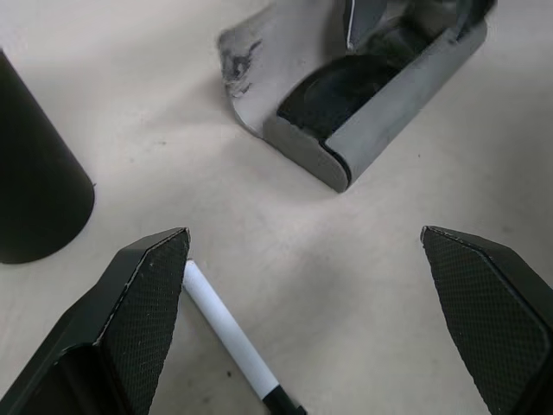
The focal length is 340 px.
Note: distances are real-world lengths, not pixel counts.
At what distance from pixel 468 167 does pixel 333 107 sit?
0.285ft

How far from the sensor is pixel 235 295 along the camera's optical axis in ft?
0.521

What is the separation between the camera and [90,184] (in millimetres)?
188

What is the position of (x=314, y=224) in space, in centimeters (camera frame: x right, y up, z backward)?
(1.9, -0.8, -17.8)

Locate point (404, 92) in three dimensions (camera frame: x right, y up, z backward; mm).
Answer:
(72, 66, -191)

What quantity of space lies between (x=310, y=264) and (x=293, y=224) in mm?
24

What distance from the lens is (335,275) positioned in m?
0.163

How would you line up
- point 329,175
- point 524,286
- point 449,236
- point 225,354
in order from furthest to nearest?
point 329,175 > point 225,354 > point 449,236 > point 524,286

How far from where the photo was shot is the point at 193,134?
0.214 meters

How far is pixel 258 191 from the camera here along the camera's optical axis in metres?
0.190

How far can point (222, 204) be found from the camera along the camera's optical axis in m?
0.186

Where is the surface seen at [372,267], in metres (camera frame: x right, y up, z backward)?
(0.046, -0.028, -0.165)

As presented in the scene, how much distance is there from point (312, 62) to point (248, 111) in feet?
0.185

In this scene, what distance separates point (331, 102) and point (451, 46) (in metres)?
0.097

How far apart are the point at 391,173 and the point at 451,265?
0.115 meters

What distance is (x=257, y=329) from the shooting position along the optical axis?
5.94 inches

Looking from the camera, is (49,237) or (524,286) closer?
(524,286)

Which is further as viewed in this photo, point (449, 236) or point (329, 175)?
point (329, 175)

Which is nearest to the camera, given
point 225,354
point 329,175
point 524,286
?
point 524,286

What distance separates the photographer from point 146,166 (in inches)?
7.93

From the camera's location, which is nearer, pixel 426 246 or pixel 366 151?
pixel 426 246

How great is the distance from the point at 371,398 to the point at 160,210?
0.136 metres

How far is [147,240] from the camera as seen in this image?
0.086 meters
